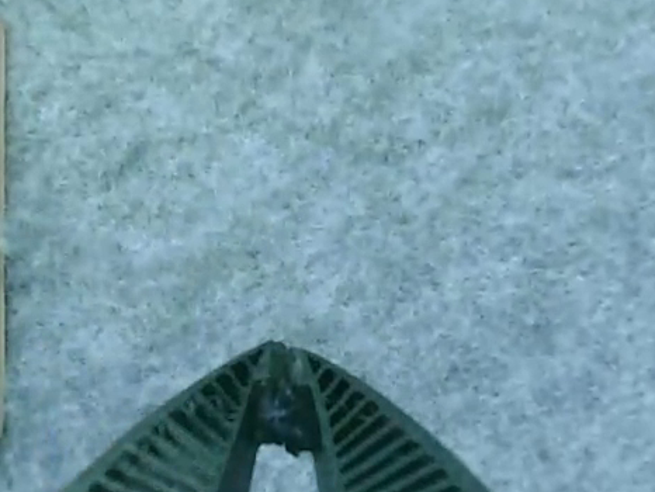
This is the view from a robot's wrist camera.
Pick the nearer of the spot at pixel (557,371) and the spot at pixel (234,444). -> the spot at pixel (234,444)
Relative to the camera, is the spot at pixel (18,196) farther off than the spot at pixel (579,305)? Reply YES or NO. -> YES
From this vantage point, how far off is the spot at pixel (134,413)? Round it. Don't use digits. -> fifteen centimetres
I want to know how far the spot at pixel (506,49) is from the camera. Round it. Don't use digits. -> sixteen centimetres
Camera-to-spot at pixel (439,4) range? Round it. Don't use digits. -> seventeen centimetres
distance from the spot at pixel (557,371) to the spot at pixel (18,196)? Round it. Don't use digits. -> fourteen centimetres
